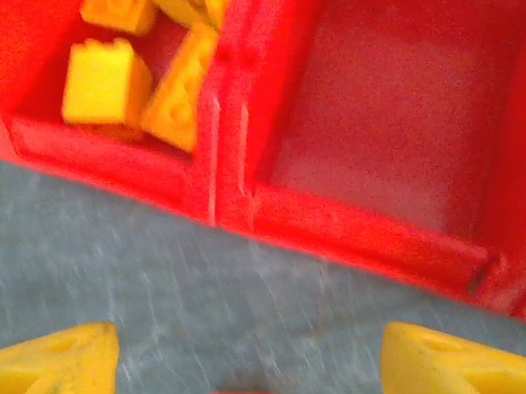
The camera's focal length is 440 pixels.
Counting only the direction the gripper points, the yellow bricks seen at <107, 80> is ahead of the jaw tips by 14.5 centimeters.
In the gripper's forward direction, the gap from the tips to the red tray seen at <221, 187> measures 9.0 centimeters.
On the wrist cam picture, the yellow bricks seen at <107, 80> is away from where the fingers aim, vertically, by 2.1 centimeters up.
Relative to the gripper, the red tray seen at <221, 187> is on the left.
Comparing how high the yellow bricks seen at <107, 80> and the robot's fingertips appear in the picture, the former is higher.
